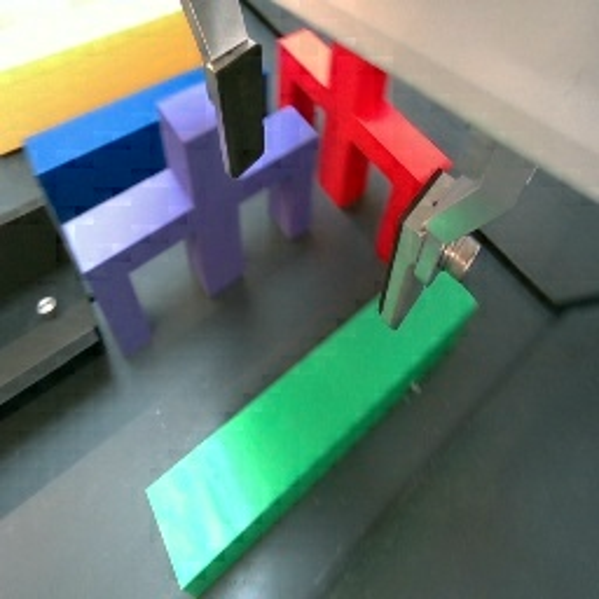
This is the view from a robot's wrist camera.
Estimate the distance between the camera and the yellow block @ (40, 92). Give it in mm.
About 306 mm.
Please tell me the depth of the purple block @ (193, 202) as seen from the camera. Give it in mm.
Depth: 205 mm.
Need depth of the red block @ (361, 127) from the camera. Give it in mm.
It's about 252 mm away.
